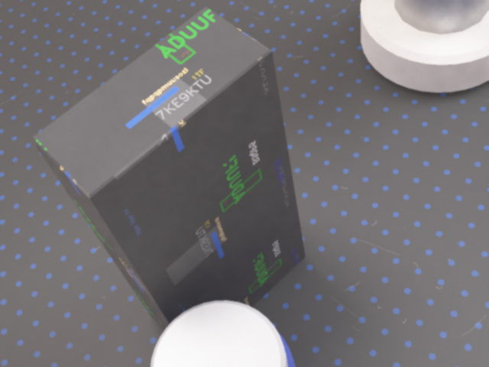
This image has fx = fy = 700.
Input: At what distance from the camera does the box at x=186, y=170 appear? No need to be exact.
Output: The depth is 274 mm.
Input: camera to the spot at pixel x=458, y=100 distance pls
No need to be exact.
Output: I'd say 459 mm.
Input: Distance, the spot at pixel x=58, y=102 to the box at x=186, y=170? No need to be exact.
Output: I get 268 mm.
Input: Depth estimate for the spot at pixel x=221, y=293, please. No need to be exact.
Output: 363 mm.
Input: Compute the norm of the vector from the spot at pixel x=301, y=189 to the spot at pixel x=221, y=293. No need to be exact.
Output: The distance is about 105 mm.
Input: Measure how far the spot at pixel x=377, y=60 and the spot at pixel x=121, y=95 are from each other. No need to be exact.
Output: They're about 250 mm apart.
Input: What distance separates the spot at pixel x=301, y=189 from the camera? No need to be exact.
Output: Roughly 440 mm from the viewpoint.
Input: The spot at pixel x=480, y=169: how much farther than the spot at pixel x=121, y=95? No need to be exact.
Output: It's 163 mm deeper.
